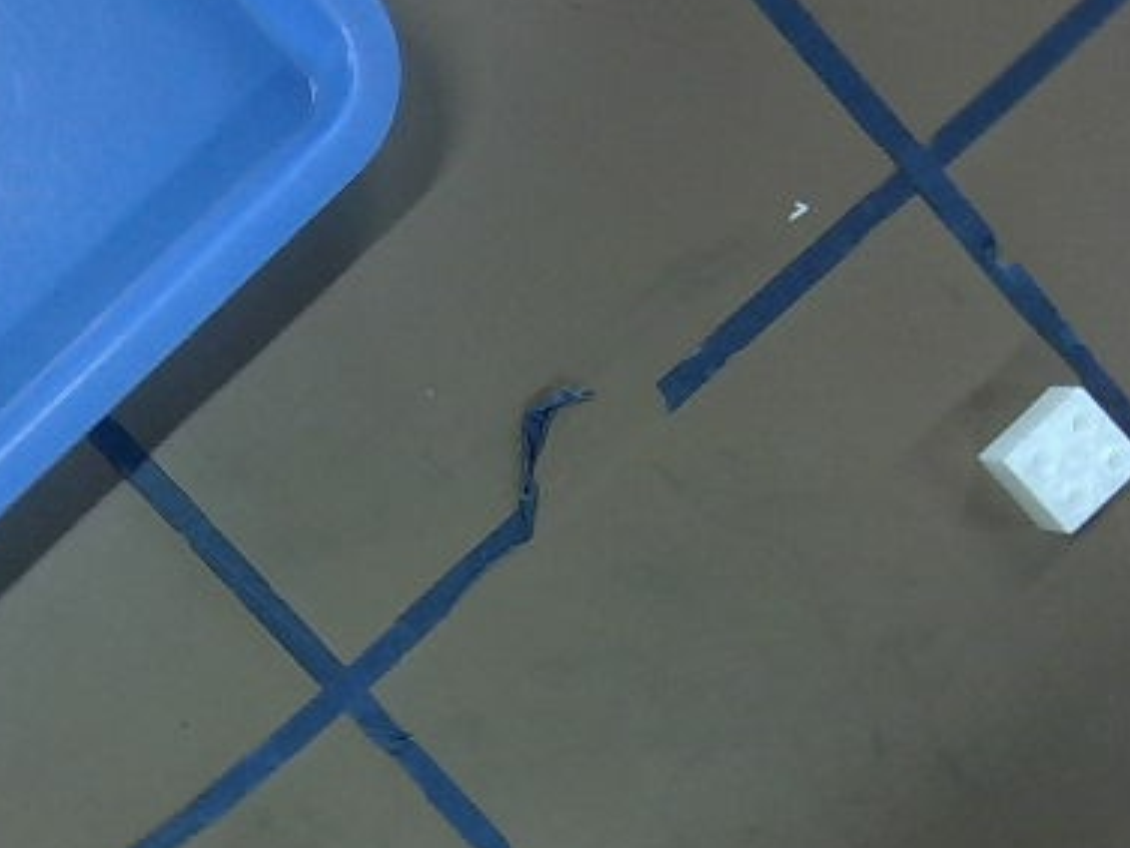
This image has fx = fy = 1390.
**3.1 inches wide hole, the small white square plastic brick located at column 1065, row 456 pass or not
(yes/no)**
Yes

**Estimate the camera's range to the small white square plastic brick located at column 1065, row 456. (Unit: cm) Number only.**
41.8

